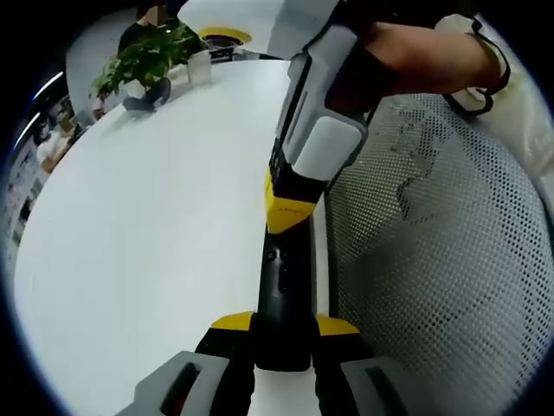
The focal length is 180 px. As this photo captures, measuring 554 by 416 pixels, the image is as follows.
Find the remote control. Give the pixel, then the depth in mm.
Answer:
(283, 299), 117 mm

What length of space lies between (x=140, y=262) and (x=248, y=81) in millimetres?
586

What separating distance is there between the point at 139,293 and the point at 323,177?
0.581 ft

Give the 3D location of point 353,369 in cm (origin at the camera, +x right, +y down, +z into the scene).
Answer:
(2.8, 6.0, 5.3)

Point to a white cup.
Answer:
(199, 65)

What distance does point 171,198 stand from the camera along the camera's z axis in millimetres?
178

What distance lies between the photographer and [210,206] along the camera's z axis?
0.573 ft

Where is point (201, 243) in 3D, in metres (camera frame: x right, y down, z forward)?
(-0.077, 0.019, 0.152)

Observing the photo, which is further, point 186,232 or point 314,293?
point 186,232

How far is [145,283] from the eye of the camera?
0.12 metres

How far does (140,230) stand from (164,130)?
0.24 m

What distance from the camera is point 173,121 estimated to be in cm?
28.9

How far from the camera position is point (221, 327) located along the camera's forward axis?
0.295ft

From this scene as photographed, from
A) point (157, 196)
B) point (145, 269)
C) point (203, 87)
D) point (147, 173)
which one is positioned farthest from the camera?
point (203, 87)

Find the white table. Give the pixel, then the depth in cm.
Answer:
[156, 242], 14.8 cm

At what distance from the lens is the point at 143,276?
127 mm

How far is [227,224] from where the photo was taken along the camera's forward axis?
0.16 meters

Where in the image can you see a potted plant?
[143,61]

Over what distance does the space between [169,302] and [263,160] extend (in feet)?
0.61

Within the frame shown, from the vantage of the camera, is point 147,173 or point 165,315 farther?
point 147,173

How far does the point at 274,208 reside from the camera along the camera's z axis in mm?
103
